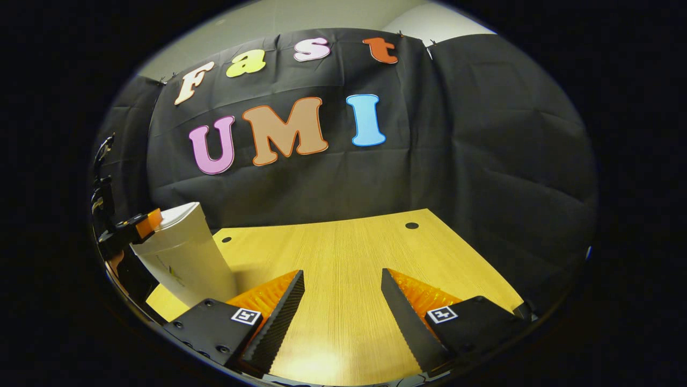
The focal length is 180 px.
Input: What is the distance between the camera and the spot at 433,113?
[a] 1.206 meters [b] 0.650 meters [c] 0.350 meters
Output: [b] 0.650 meters
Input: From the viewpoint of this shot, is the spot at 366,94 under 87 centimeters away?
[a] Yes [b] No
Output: [a] Yes
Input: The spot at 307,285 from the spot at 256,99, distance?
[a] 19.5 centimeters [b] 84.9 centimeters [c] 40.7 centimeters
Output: [b] 84.9 centimeters
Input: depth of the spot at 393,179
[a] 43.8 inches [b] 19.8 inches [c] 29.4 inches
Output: [c] 29.4 inches
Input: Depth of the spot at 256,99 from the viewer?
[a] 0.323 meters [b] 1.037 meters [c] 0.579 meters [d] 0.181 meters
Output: [c] 0.579 meters
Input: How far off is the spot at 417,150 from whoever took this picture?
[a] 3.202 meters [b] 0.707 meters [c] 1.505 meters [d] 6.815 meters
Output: [b] 0.707 meters
